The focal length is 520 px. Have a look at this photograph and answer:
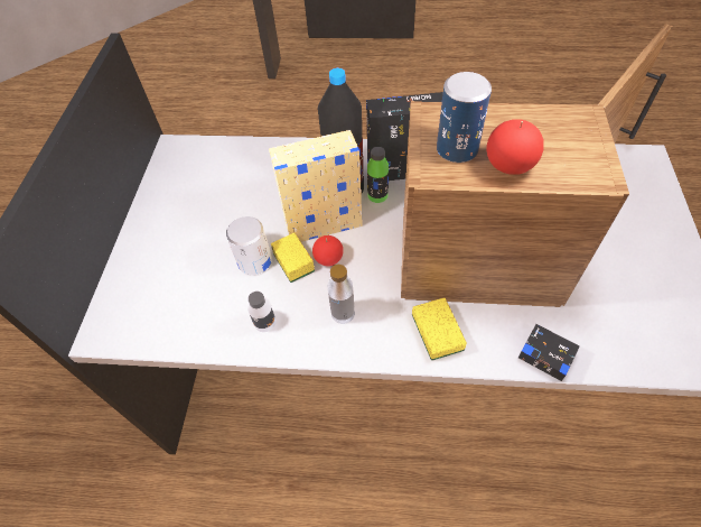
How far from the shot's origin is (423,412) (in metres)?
1.584

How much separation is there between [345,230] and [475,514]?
0.875 meters

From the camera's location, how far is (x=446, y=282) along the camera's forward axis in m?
0.981

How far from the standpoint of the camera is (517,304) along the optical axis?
3.366 ft

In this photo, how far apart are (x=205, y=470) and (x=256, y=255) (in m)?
0.811

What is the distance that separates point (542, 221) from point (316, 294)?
464mm

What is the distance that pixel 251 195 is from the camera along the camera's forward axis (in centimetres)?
122.6

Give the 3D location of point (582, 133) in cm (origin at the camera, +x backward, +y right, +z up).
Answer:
(-83.5, 37.4, 20.8)

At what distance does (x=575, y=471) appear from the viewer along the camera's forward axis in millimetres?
1469

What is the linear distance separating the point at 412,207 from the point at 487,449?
38.65 inches

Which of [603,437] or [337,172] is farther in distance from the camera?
[603,437]

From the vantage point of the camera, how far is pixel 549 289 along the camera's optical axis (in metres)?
0.975

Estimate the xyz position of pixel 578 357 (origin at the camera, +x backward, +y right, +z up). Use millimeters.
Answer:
(-960, 422, -173)

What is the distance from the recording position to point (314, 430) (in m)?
1.567

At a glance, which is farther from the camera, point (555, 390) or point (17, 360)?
point (17, 360)

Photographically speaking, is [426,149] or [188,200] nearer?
[426,149]

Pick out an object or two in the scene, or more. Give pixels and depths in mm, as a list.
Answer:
- sponge (438, 329): 972 mm
- bottle (377, 176): 1127 mm
- can (249, 244): 1009 mm
- box (319, 185): 1017 mm

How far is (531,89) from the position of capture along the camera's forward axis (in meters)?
2.441
